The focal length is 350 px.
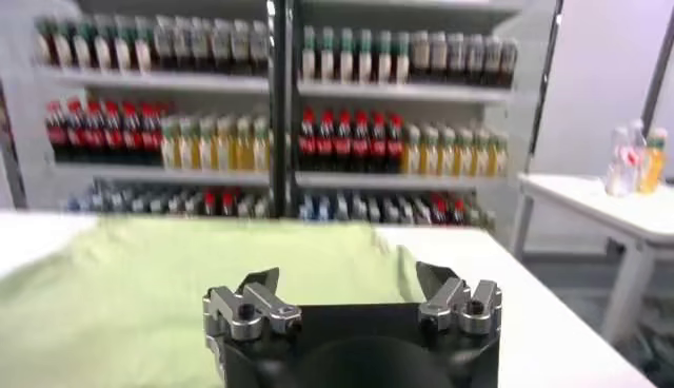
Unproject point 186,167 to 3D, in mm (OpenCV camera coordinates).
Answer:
(-529, -106, 1195)

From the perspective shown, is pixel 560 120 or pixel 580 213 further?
pixel 560 120

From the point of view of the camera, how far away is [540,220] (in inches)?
85.99

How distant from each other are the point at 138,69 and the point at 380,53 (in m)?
0.900

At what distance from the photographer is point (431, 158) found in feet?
4.225

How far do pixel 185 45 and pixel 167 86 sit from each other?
6.69 inches

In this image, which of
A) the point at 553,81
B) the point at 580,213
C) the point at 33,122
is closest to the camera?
the point at 580,213

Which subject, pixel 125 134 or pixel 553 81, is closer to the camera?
pixel 125 134

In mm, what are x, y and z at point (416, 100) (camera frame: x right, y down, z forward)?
(302, -389, 1398)

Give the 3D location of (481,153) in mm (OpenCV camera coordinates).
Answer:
(520, -164, 1287)

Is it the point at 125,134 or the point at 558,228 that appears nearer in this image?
the point at 125,134

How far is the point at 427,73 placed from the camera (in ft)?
4.478

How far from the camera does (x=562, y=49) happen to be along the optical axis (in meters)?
1.934

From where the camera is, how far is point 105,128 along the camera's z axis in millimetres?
1182

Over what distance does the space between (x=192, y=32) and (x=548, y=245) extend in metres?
2.305

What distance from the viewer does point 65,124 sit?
3.803 ft

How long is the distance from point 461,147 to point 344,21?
713mm

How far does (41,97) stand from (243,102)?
0.844m

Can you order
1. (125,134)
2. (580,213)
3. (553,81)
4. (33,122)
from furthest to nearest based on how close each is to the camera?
(553,81)
(33,122)
(125,134)
(580,213)

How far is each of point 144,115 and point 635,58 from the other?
2561 mm

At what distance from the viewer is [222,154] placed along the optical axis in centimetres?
120.0

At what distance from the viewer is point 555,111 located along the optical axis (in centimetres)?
207.1

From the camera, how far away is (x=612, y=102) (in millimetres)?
2094
